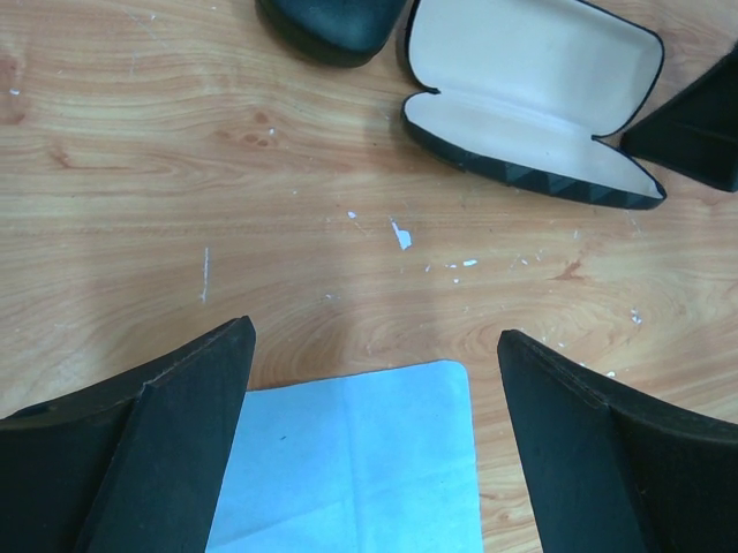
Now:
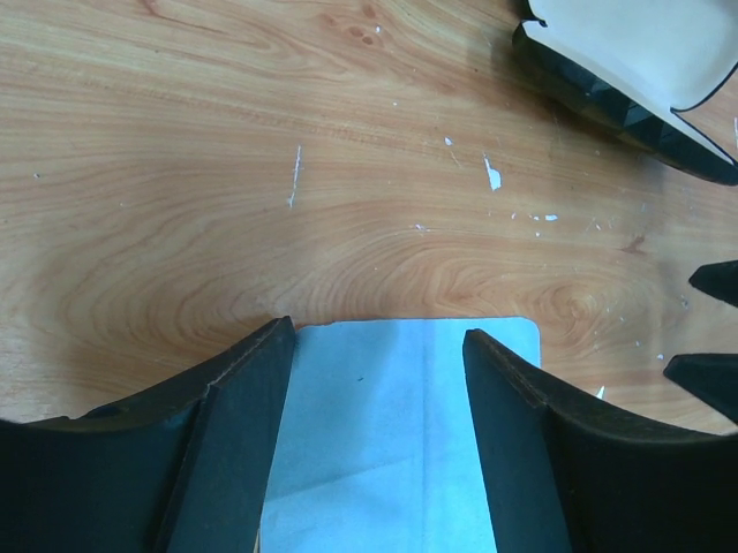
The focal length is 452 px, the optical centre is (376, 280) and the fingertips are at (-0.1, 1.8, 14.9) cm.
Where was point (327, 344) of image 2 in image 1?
[248, 411]
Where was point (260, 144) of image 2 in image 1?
[170, 253]
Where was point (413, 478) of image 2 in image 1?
[345, 518]
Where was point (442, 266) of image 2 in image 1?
[356, 327]
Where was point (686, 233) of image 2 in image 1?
[631, 249]
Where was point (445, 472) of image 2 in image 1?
[379, 510]
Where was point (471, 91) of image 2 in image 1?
[371, 165]
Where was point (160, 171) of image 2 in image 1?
[85, 292]
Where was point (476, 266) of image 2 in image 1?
[392, 321]
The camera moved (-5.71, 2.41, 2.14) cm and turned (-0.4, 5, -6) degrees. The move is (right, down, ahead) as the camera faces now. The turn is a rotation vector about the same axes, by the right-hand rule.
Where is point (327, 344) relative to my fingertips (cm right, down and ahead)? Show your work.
In image 1: (248, 411)
Lens distortion: small
With the camera's turn undone = (248, 411) rotated by (0.4, -5, 6) degrees = (191, 395)
Disparity in x = 191 - 327 = -136 px
Pixels from centre = 191 - 376 = -185 px
Depth = (focal length × move right - pixels from centre × move ahead) / disparity = (452 × (-5.71) - (-185) × 2.14) / (-136) = (-2580.92 - (-395.9)) / (-136) = -2185.02 / (-136) = 16.1 cm
Right of the camera = (x - centre x) × depth / focal length = (327 - 376) × 16.1 / 452 = -1.7 cm
Down from the camera = (y - centre y) × depth / focal length = (344 - 280) × 16.1 / 452 = 2.3 cm
Offset = (right, down, depth) - fingertips = (-1.7, 2.3, 16.1) - (-0.1, 1.8, 14.9) = (-1.6, 0.5, 1.2) cm
Between the fingers? maybe
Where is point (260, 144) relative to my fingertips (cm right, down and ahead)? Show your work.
In image 1: (170, 253)
Lens distortion: small
With the camera's turn undone = (170, 253) rotated by (0.4, -5, 6) degrees = (125, 224)
Disparity in x = 125 - 260 = -135 px
Pixels from centre = 125 - 376 = -251 px
Depth = (focal length × move right - pixels from centre × move ahead) / disparity = (452 × (-5.71) - (-251) × 2.14) / (-135) = (-2580.92 - (-537.14)) / (-135) = -2043.78 / (-135) = 15.1 cm
Right of the camera = (x - centre x) × depth / focal length = (260 - 376) × 15.1 / 452 = -3.9 cm
Down from the camera = (y - centre y) × depth / focal length = (144 - 280) × 15.1 / 452 = -4.5 cm
Offset = (right, down, depth) - fingertips = (-3.9, -4.5, 15.1) - (-0.1, 1.8, 14.9) = (-3.8, -6.3, 0.2) cm
Between the fingers? no
